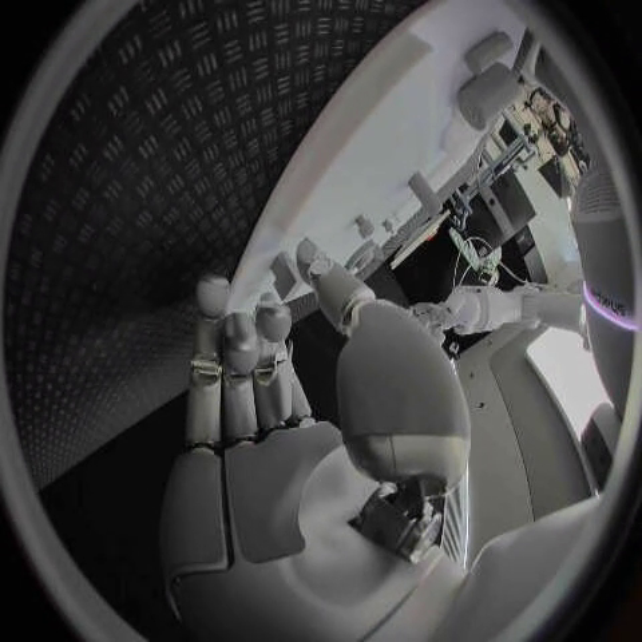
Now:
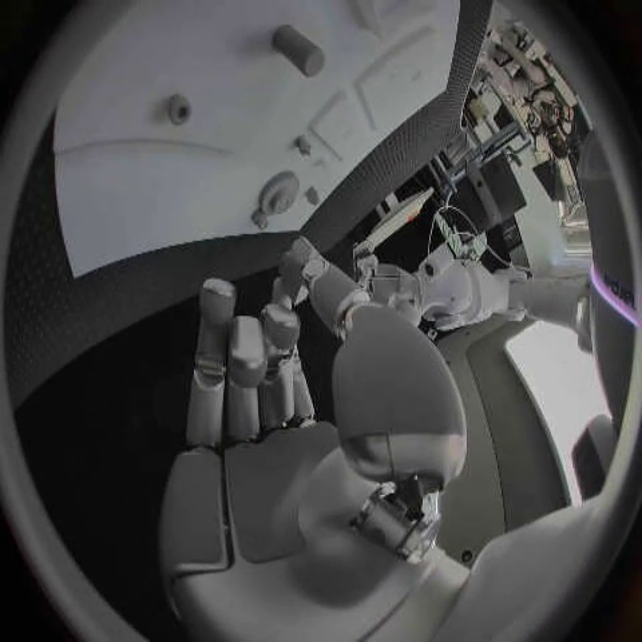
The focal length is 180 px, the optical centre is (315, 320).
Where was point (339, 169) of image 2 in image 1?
[395, 228]
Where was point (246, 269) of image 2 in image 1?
[312, 309]
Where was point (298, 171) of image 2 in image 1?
[375, 239]
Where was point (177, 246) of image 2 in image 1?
[288, 302]
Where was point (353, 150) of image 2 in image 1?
[408, 215]
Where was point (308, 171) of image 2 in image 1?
[379, 237]
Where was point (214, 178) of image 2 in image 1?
[335, 254]
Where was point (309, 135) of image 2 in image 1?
[391, 217]
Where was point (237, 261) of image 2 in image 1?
[311, 305]
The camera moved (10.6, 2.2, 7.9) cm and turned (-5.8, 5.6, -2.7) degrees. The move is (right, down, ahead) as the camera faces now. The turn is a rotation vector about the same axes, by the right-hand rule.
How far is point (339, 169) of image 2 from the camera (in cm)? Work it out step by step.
Match in image 1: (395, 228)
Lens distortion: too large to triangulate
Depth by eye ≈ 26.7 cm
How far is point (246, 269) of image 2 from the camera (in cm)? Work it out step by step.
Match in image 1: (312, 309)
Lens distortion: too large to triangulate
Depth by eye ≈ 38.7 cm
